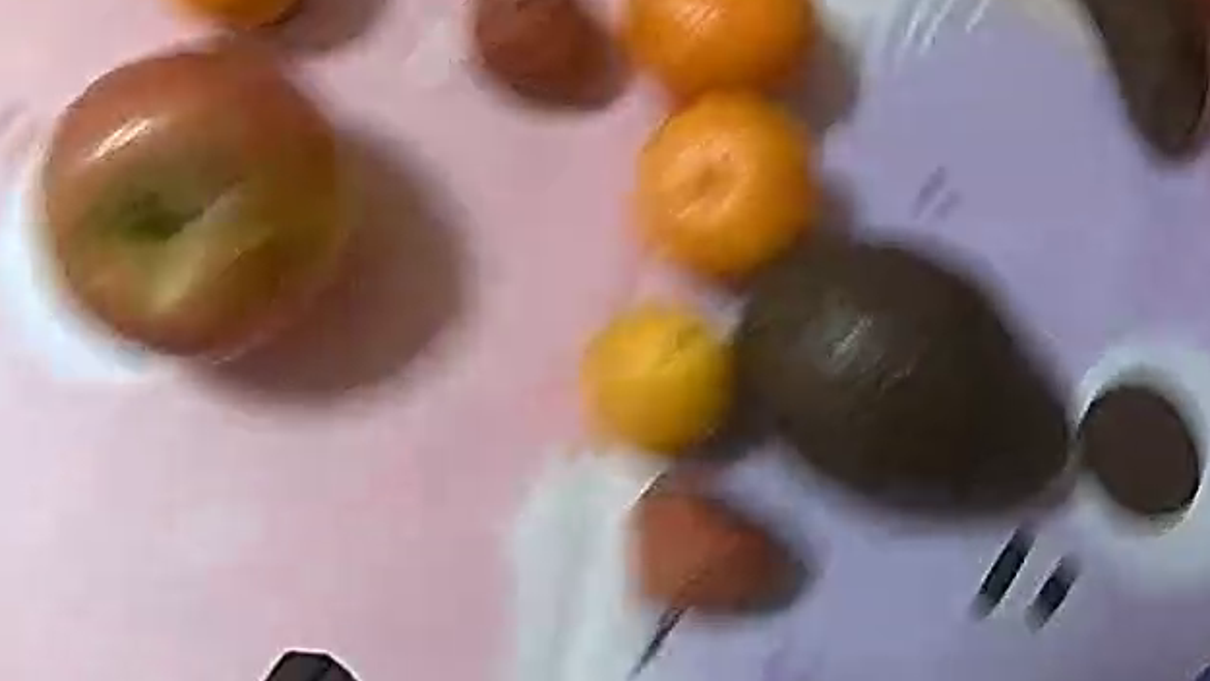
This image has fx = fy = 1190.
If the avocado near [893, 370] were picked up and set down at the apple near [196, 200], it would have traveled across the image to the left.
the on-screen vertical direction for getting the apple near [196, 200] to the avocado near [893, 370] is down
